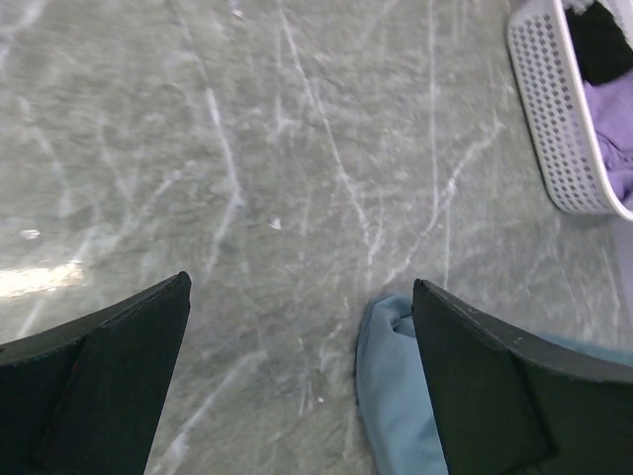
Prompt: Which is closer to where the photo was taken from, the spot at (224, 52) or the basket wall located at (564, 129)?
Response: Pretty sure it's the spot at (224, 52).

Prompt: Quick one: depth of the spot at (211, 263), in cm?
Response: Roughly 30.8 cm from the viewpoint.

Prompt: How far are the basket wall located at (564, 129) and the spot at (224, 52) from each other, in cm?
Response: Roughly 43.3 cm.

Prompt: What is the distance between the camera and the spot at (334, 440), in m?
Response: 0.342 m from the camera.

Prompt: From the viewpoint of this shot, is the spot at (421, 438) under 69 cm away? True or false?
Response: true

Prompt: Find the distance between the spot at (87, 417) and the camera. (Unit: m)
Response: Somewhere near 0.084 m.

